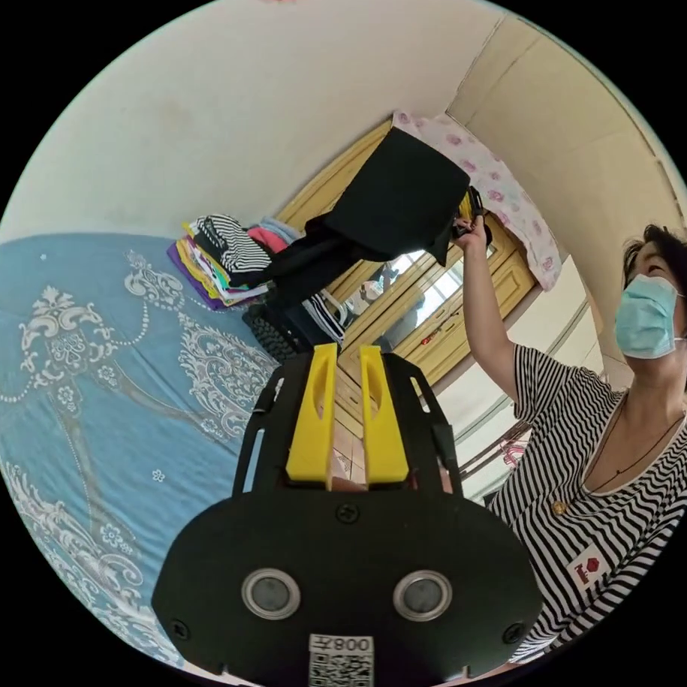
1. whether the spot at column 494, row 264 is farther from the viewer than the spot at column 241, row 241
Answer yes or no.
yes
2. Along the viewing direction, how far away is the spot at column 457, row 357 in m? Answer in a sentence.
The spot at column 457, row 357 is at a depth of 1.68 metres.
3. Which sits closer to the camera, the spot at column 318, row 206 or the spot at column 472, row 373, in this frame? Answer in a sentence.
Of the spot at column 318, row 206 and the spot at column 472, row 373, the camera is closer to the spot at column 318, row 206.
4. Say the depth of the spot at column 500, row 394. In m, please. Answer in a sentence.
The image puts the spot at column 500, row 394 at a depth of 1.67 metres.
5. How far away does the spot at column 499, row 429 sit from the point where this was shot in m? Answer in a sentence.
The spot at column 499, row 429 lies at roughly 1.73 metres from the camera.
6. Estimate how far the spot at column 241, row 241 lies from the spot at column 500, row 394 in the physical scene. In m, please. Answer in a sentence.
In the real scene, the spot at column 500, row 394 and the spot at column 241, row 241 are separated by 2.35 metres, point to point.
